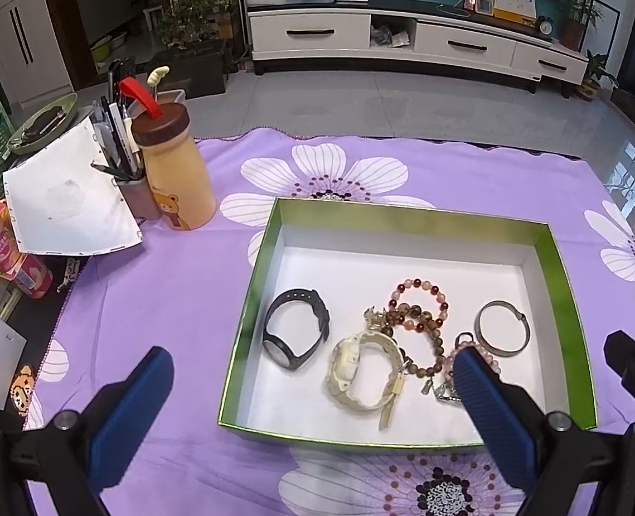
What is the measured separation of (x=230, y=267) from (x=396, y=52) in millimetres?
1649

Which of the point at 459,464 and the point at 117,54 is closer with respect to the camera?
the point at 459,464

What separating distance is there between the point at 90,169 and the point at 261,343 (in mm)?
297

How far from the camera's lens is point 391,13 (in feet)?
4.38

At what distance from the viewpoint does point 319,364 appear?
28.6cm

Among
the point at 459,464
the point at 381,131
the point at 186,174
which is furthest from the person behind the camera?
the point at 381,131

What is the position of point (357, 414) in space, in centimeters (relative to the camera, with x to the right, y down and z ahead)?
(3.3, 12.8, 25.9)

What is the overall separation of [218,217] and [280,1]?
1507 millimetres

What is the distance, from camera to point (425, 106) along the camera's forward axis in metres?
1.44

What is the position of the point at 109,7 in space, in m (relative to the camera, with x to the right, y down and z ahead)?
(-1.880, -2.262, 2.039)

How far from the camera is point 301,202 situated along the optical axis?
30.8 centimetres

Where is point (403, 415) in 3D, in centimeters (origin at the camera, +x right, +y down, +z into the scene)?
(7.2, 13.1, 25.6)

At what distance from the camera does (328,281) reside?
0.34 meters

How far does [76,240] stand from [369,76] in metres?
1.69

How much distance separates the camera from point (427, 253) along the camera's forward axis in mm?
342

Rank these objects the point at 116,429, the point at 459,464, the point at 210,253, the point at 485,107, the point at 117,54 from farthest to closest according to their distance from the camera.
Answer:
the point at 117,54, the point at 485,107, the point at 210,253, the point at 459,464, the point at 116,429

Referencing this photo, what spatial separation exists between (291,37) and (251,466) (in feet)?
5.73

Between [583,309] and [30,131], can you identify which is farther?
[30,131]

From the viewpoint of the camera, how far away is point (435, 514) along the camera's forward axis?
203 millimetres

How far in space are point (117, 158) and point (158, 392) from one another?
0.37 meters

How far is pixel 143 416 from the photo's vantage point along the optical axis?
0.08 m

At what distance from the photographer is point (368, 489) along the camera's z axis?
0.22 meters

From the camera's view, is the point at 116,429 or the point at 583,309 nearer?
the point at 116,429
